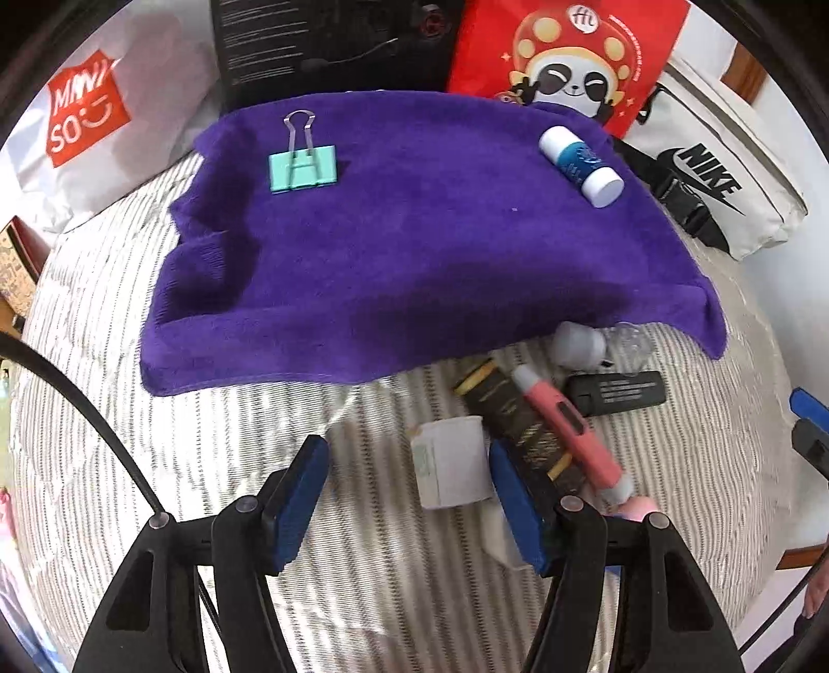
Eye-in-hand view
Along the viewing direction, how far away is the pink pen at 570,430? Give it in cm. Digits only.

12.5

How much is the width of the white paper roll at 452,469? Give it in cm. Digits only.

2.7

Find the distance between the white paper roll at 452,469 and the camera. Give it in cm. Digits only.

10.6

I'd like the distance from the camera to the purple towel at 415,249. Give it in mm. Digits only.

162

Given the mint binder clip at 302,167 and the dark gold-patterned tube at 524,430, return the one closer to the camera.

dark gold-patterned tube

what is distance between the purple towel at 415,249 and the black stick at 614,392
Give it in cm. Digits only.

13.0

